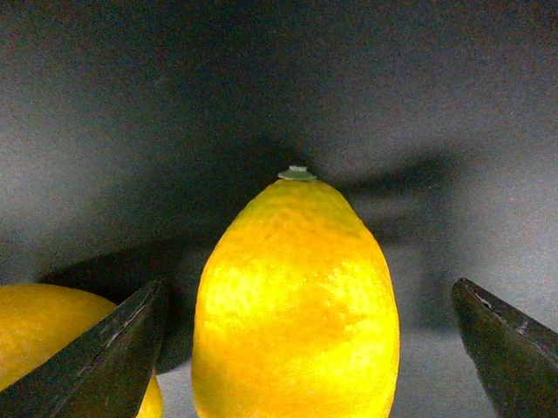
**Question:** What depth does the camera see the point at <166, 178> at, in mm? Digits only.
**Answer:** 115

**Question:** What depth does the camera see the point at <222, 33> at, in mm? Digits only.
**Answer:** 106

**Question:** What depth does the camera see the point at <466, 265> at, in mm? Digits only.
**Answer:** 112

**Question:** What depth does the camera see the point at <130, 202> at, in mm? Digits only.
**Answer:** 118

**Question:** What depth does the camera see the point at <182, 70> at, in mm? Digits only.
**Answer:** 109

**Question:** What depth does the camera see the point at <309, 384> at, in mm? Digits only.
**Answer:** 72

